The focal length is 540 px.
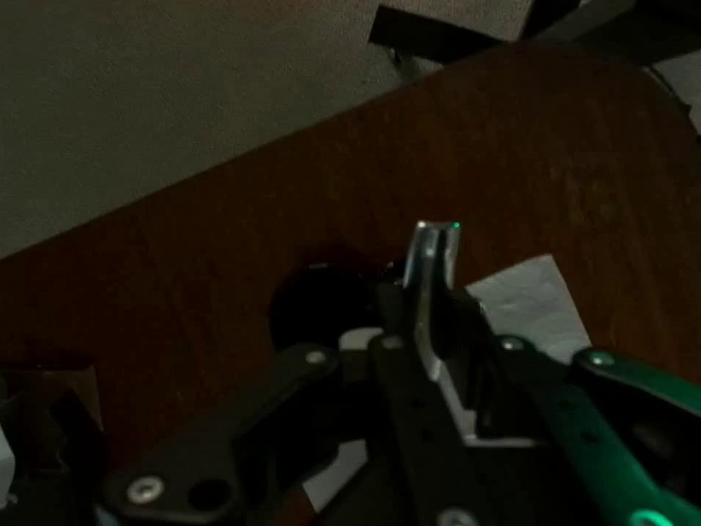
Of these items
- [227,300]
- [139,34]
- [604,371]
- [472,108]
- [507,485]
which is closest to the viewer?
[507,485]

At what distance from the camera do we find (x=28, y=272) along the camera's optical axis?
46.1cm

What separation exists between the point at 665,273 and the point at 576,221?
85 mm

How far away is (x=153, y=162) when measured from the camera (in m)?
1.217

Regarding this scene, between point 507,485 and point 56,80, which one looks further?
point 56,80

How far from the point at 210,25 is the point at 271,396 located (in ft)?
3.986

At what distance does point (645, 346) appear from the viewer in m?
0.461

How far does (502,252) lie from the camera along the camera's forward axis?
1.472 ft

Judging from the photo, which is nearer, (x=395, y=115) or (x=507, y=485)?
(x=507, y=485)

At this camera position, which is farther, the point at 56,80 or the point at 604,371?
the point at 56,80

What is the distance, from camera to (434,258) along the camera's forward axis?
6.49 inches

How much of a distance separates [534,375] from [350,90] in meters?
1.145

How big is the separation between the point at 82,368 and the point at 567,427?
479 millimetres

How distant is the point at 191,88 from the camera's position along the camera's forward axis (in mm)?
1181

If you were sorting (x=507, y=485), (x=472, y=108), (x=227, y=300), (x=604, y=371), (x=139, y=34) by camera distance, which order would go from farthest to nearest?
(x=139, y=34)
(x=227, y=300)
(x=472, y=108)
(x=604, y=371)
(x=507, y=485)

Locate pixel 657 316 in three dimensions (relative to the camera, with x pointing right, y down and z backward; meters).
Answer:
(0.252, 0.044, -0.456)

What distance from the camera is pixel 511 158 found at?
0.434m

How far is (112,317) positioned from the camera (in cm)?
46.6

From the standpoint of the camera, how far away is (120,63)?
3.830 ft

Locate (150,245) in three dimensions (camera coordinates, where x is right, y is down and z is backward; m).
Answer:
(-0.172, -0.015, -0.453)

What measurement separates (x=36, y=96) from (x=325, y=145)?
1.057 metres

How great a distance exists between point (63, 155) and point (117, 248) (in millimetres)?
918

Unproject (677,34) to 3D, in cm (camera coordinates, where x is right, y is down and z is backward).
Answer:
(34.1, -23.9, -58.3)
